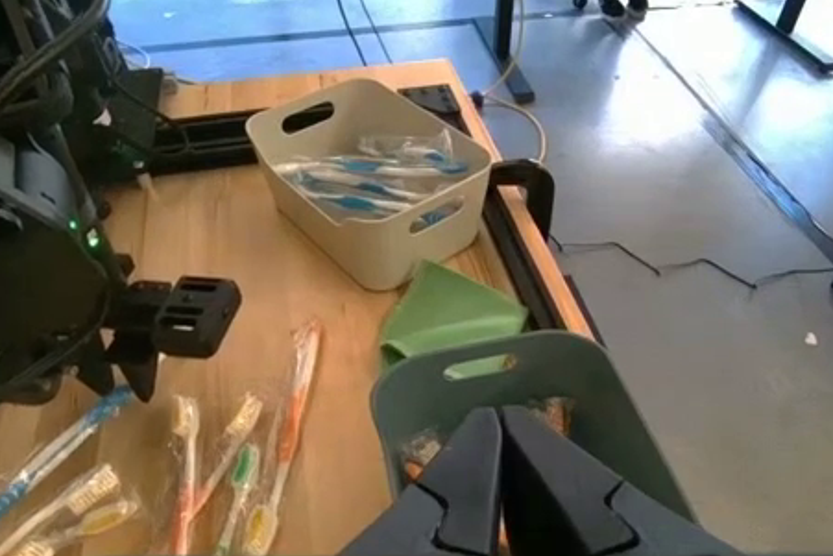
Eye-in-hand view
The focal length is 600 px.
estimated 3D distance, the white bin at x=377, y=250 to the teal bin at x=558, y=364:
17.2 cm
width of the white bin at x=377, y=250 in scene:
15.3 cm
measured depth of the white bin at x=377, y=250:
46.0 cm
